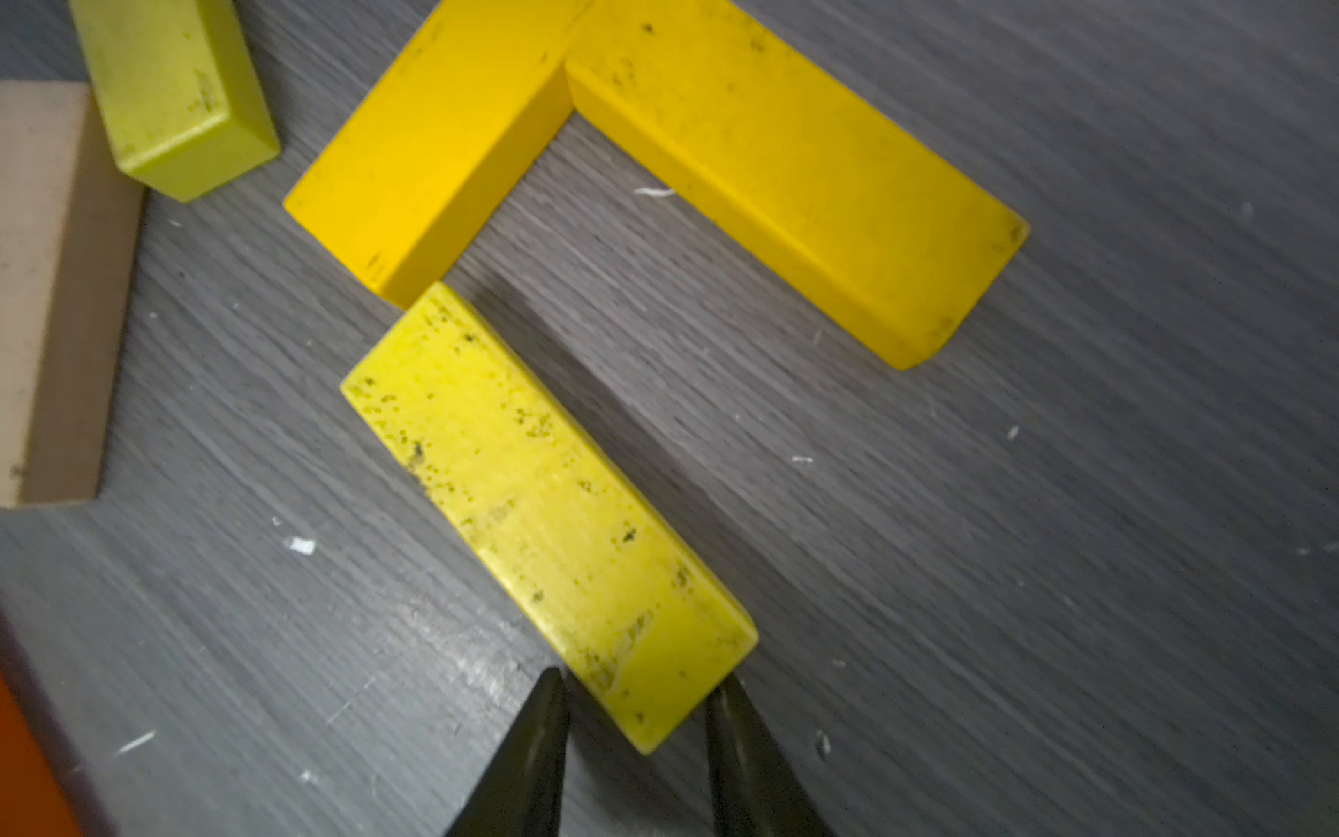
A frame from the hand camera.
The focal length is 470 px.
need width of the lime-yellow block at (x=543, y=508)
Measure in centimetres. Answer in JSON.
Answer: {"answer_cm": 2.9}
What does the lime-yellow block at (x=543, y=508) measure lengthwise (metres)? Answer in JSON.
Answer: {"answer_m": 0.086}
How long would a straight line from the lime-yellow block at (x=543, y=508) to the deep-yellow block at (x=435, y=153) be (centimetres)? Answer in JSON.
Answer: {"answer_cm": 7.1}
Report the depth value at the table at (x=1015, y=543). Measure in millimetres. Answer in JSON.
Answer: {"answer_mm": 93}
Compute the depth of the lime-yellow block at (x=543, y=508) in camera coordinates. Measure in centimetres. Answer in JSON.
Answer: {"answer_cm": 8.7}
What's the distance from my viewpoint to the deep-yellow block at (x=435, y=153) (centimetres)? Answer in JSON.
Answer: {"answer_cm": 9.6}
